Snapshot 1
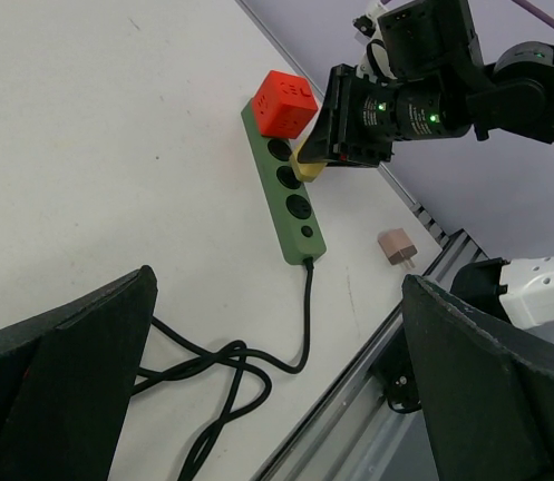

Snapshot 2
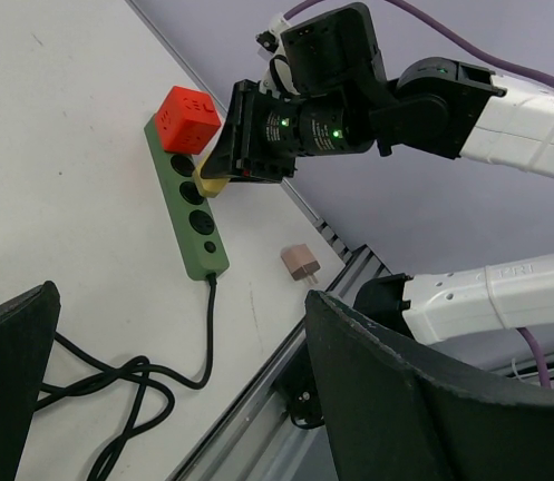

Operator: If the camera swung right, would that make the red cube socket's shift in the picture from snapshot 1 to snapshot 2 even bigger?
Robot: Yes
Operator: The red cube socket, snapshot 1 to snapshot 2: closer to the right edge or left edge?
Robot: Left edge
